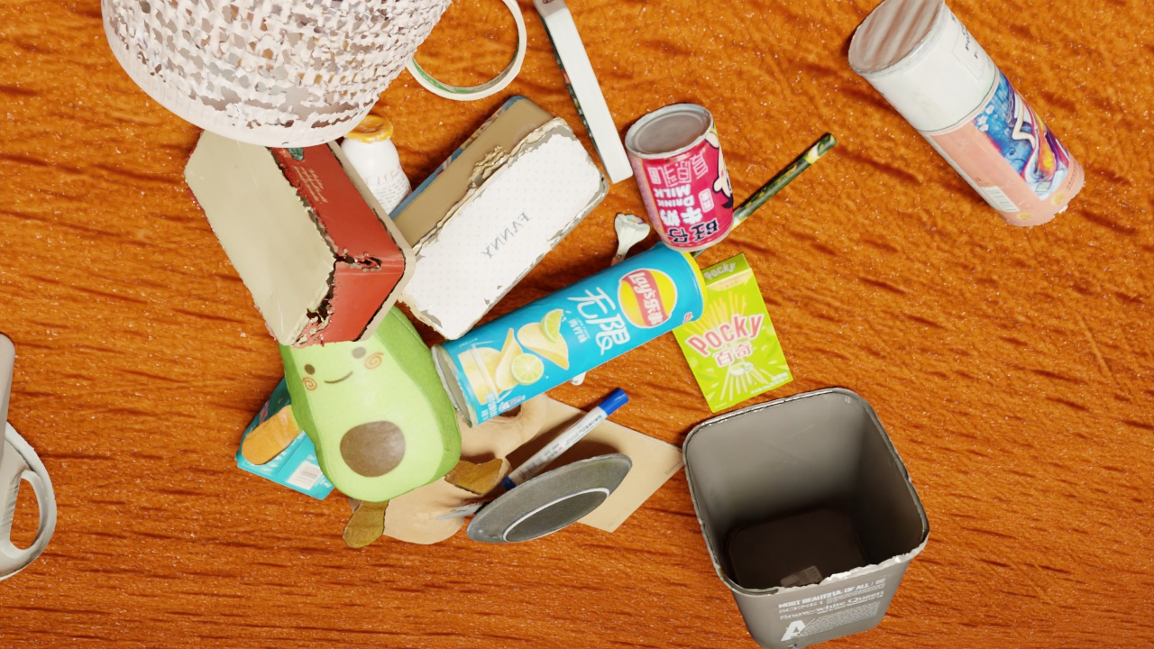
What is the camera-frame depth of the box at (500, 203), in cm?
59.2
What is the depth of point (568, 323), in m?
0.609
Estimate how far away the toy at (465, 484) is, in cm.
78.8
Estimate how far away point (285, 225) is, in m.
0.498
